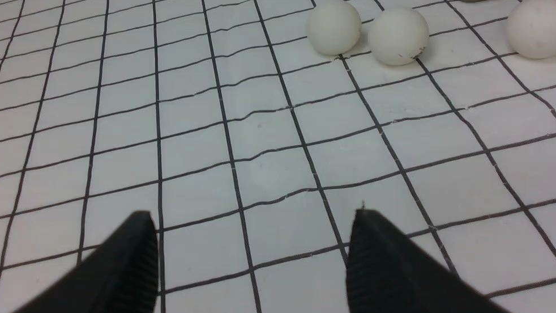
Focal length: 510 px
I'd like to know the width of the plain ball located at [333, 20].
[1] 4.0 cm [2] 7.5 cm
[1]
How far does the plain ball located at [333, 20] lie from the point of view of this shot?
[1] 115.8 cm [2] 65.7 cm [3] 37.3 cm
[3]
